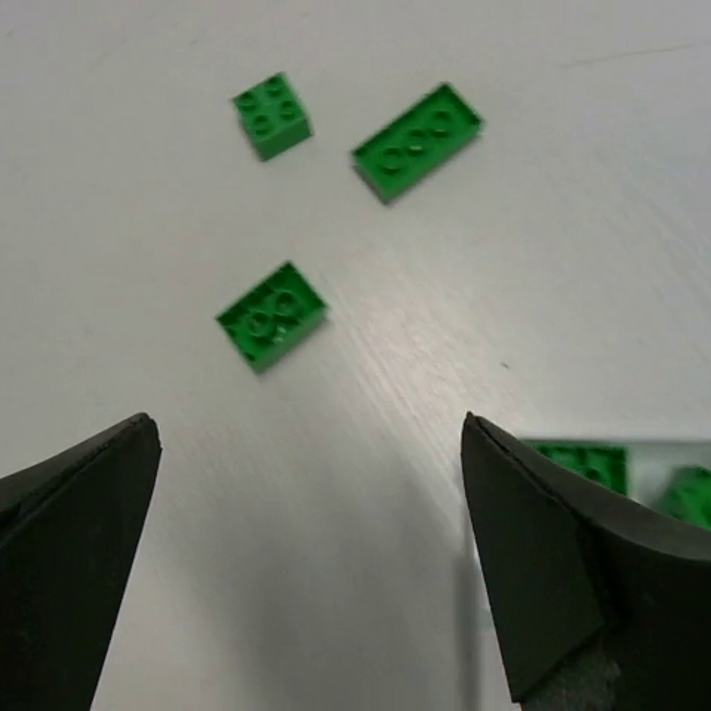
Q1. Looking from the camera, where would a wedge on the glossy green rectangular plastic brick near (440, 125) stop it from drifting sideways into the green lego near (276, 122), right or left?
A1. Left.

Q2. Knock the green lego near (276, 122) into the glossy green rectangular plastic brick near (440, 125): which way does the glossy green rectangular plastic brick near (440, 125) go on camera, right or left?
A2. Right.

